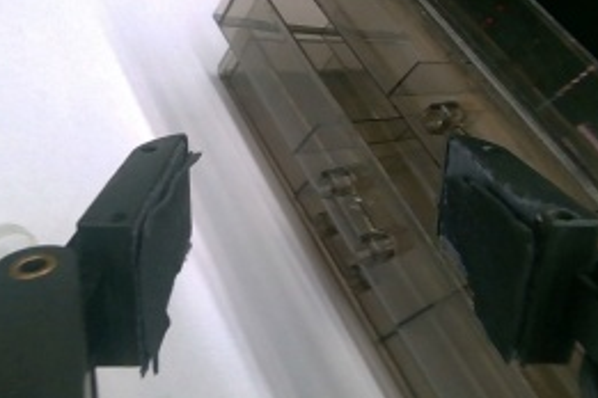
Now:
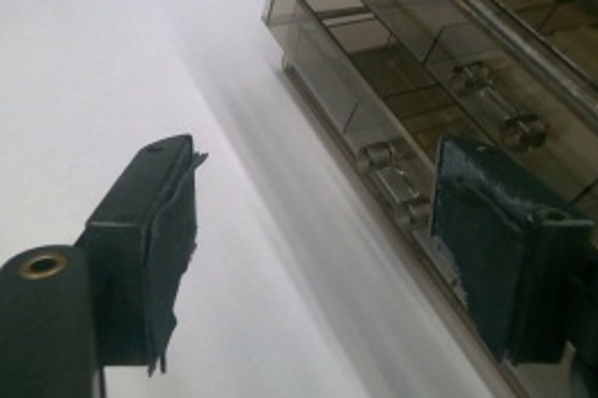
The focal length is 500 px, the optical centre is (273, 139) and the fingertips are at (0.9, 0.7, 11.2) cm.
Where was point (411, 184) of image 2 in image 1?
[370, 215]
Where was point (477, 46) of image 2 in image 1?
[449, 88]
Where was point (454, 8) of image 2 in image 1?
[435, 45]
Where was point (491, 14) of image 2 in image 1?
[474, 58]
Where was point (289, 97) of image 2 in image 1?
[223, 104]
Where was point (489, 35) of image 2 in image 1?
[467, 78]
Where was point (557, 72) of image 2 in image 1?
[532, 125]
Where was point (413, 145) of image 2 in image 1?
[382, 171]
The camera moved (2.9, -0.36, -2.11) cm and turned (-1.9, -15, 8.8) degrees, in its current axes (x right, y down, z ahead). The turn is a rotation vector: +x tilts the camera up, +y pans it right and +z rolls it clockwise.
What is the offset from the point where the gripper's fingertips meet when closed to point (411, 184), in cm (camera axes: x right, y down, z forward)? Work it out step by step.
Same point in image 1: (370, 215)
Lens distortion: small
Without the rotation = (370, 215) rotated by (1.9, 15, -8.8) degrees = (526, 177)
Parallax in x = 526 − 411 = 115 px
Pixels from centre = 526 − 273 = 253 px
Depth = (focal length × move right − pixels from centre × move ahead) ÷ parallax = (500 × 2.9 − 253 × (-2.11)) ÷ 115 = (1450 − (-533.83)) ÷ 115 = 1983.83 ÷ 115 = 17.3 cm
Right of the camera = (x − centre x) × depth ÷ focal length = (411 − 273) × 17.3 ÷ 500 = 4.8 cm
Down from the camera = (y − centre y) × depth ÷ focal length = (184 − 139) × 17.3 ÷ 500 = 1.6 cm
From the fingertips = (right, down, depth) − fingertips = (4.8, 1.6, 17.3) − (0.9, 0.7, 11.2) = (3.9, 0.9, 6.1) cm
Is that point where the fingertips would close? no
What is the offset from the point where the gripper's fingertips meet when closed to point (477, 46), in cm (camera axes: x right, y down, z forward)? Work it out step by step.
Same point in image 1: (449, 88)
Lens distortion: small
Without the rotation = (449, 88) rotated by (1.9, 15, -8.8) degrees = (603, 21)
Parallax in x = 603 − 477 = 126 px
Pixels from centre = 603 − 273 = 330 px
Depth = (focal length × move right − pixels from centre × move ahead) ÷ parallax = (500 × 2.9 − 330 × (-2.11)) ÷ 126 = (1450 − (-696.3)) ÷ 126 = 2146.3 ÷ 126 = 17.0 cm
Right of the camera = (x − centre x) × depth ÷ focal length = (477 − 273) × 17.0 ÷ 500 = 6.9 cm
Down from the camera = (y − centre y) × depth ÷ focal length = (46 − 139) × 17.0 ÷ 500 = -3.2 cm
From the fingertips = (right, down, depth) − fingertips = (6.9, -3.2, 17.0) − (0.9, 0.7, 11.2) = (6.0, -3.9, 5.8) cm
Is that point where the fingertips would close? no
